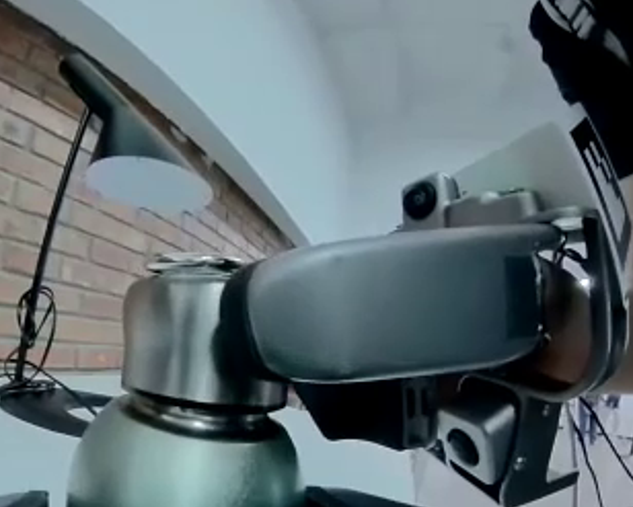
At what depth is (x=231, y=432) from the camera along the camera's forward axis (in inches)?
2.74

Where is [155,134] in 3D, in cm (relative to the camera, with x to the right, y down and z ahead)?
(-17.5, -15.1, 33.9)

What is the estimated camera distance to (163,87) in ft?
2.182

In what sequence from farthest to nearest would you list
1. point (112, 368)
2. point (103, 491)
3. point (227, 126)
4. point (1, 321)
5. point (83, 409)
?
point (227, 126) > point (112, 368) > point (1, 321) > point (83, 409) > point (103, 491)

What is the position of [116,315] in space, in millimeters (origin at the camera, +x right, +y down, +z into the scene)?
(-448, 125, 598)

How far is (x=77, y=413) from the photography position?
0.772ft

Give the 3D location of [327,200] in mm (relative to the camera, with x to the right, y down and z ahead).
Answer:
(76, -336, 2115)

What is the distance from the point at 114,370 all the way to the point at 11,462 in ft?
1.734

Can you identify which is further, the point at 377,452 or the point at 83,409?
the point at 377,452

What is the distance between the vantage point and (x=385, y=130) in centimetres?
312.5

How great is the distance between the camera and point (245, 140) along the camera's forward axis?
1.006 meters

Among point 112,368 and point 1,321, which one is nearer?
point 1,321

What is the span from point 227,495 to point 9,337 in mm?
571

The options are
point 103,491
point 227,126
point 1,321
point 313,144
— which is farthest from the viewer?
point 313,144

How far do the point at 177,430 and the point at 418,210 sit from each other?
0.475 ft

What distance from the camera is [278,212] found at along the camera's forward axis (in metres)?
1.360

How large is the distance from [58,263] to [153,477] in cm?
60.9

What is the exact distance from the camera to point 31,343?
24.8 cm

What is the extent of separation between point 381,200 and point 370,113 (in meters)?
0.873

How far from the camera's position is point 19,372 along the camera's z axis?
0.229 m

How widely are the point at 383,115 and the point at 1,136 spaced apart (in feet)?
10.525

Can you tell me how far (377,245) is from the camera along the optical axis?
6.4 centimetres

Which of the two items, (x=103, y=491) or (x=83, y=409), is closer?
(x=103, y=491)
